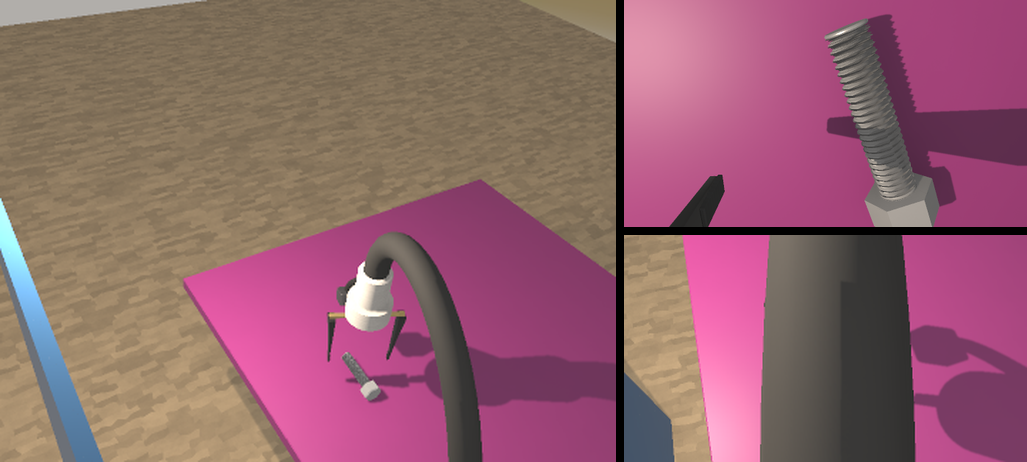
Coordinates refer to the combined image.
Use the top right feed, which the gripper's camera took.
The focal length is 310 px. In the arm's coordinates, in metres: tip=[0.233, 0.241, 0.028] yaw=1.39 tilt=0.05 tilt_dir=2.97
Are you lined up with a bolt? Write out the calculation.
Bolt: at (881, 138)
Spot straight below the gripper: (858, 127)
Offset right in the picture ≈ 0.008 m
Offset up in the picture ≈ 0.003 m
Picture right, in the arm's axes = (cos(yaw), sin(yaw)) = (cos(1.39), sin(1.39)) = (0.180, 0.984)
Picture up, in the arm's axes = (-sin(yaw), cos(yaw)) = (-0.984, 0.180)
Move = offset right × picture right + offset up × picture up = 0.008 × (0.180, 0.984) + 0.003 × (-0.984, 0.180) = (-0.002, 0.008) m
New position = tip + move = (0.233, 0.241) + (-0.002, 0.008) = (0.231, 0.249) m
Distance to move = √((-0.002)² + 0.008²) = 0.008 m
Lined up (within 0.02 m)? 0.008 < 0.02, so yes
